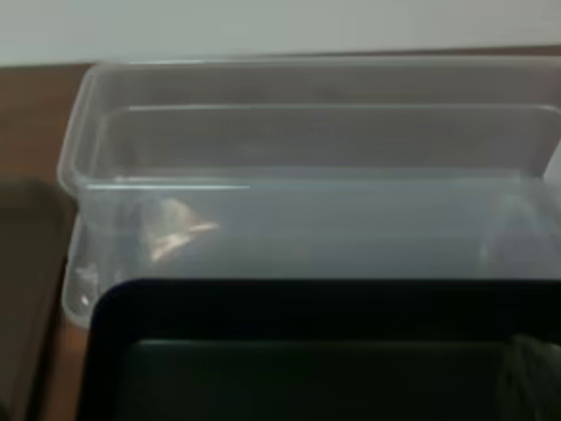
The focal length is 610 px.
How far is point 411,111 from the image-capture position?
1.384 ft

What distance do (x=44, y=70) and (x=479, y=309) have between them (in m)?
0.438

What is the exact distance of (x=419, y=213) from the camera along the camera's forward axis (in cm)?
33.8

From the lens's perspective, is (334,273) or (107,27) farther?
(107,27)

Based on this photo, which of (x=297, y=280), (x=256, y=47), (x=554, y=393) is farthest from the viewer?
(x=256, y=47)

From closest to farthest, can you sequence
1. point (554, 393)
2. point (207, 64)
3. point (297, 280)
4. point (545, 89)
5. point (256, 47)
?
point (554, 393), point (297, 280), point (207, 64), point (545, 89), point (256, 47)

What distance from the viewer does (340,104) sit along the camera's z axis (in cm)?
41.2

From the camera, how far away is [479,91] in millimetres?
418

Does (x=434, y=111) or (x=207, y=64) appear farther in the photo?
(x=434, y=111)

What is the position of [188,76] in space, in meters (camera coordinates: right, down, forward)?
(-0.059, -0.086, 0.384)

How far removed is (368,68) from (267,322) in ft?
0.577

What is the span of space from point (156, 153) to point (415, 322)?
0.653 feet

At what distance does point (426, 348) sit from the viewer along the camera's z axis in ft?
1.170

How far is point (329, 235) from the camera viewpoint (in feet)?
1.122

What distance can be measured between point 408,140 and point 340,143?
0.046 metres

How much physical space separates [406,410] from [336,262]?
0.084 metres

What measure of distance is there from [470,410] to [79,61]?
18.01 inches

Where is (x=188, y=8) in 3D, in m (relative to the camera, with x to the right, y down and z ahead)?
(-0.088, -0.193, 0.567)

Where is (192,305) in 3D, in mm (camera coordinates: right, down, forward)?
(-48, 51, 327)

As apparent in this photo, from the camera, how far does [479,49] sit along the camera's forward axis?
65.8 cm

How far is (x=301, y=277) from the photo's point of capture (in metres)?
0.362

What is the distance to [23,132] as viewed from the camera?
0.482 m

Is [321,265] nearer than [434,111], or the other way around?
[321,265]
